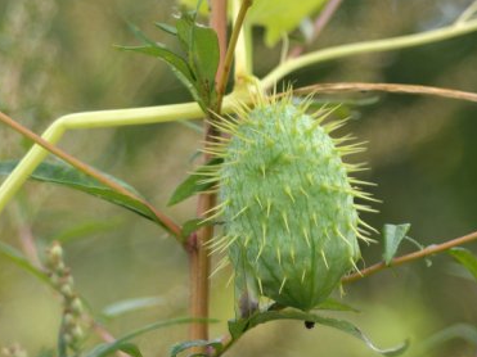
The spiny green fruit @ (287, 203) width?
about 0.033 meters
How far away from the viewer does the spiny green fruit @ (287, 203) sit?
about 0.280 meters
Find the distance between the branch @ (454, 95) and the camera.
about 0.294 meters
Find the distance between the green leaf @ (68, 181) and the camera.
about 0.288 meters
